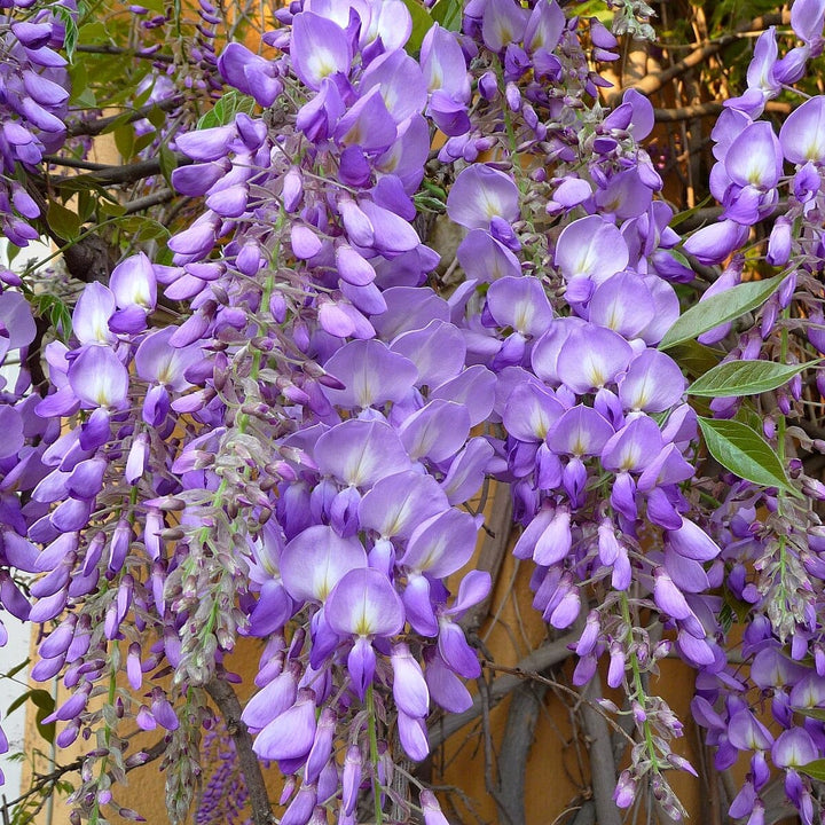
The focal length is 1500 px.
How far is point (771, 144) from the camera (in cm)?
42.8
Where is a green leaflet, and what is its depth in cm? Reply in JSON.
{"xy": [720, 309], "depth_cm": 40.3}
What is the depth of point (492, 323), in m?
0.41
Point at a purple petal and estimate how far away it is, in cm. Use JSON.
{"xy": [369, 375], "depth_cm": 36.2}
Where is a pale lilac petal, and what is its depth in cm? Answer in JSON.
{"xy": [361, 453], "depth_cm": 35.1}
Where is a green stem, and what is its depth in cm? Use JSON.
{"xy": [641, 689], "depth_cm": 39.3}
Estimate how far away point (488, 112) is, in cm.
46.8
